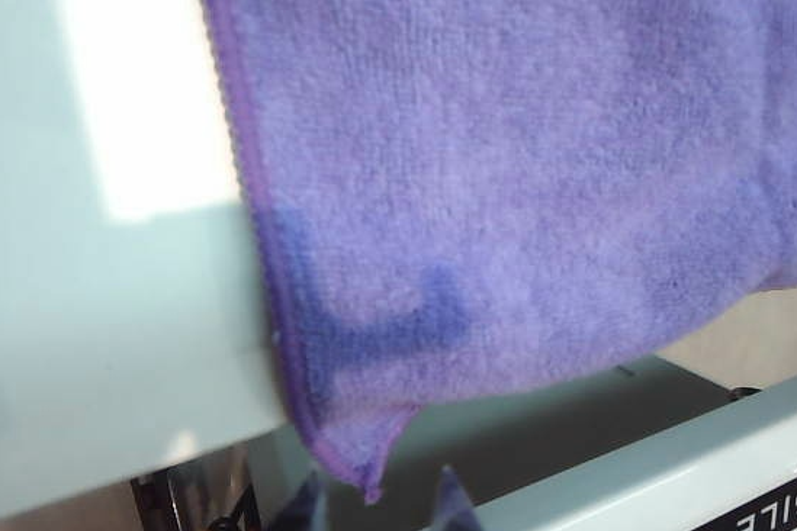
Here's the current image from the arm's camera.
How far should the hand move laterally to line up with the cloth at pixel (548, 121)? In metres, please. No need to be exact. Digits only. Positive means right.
+0.03
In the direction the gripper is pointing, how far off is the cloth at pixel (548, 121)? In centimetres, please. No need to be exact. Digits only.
9
